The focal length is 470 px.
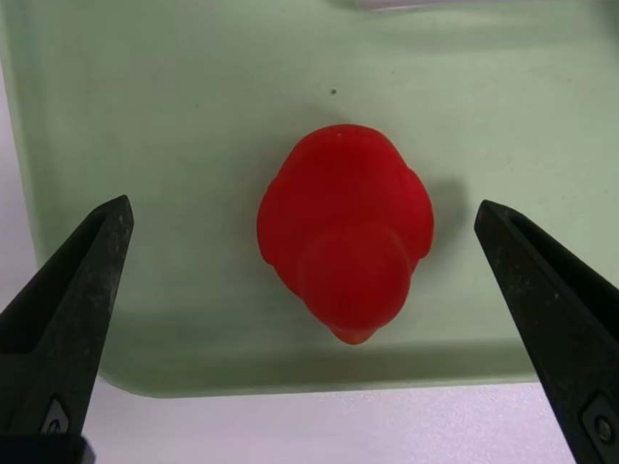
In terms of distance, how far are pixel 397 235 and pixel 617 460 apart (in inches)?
2.19

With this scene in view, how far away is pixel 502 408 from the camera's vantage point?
157 mm

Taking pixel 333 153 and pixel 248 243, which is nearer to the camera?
pixel 333 153

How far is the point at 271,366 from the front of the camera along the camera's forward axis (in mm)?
146

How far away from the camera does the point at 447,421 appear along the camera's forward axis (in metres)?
0.157

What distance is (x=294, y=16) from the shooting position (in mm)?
126

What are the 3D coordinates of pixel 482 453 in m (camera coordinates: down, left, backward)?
(0.074, -0.057, -0.160)

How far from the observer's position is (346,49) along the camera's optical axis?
5.08 inches

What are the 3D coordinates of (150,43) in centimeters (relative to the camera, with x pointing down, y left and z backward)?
(-5.3, 4.5, -12.6)

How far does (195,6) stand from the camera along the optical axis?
4.90 inches

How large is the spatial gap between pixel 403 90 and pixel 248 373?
0.097m

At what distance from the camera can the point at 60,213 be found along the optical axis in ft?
0.437

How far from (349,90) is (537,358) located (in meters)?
0.081

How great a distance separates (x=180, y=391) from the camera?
0.144 meters

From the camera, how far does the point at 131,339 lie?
5.64 inches

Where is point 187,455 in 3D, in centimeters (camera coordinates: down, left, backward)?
(7.7, 4.2, -15.6)

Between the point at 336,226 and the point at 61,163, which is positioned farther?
the point at 61,163

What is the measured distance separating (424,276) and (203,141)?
3.05 inches

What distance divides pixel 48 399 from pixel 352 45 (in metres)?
0.111

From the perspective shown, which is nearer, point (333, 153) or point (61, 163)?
point (333, 153)
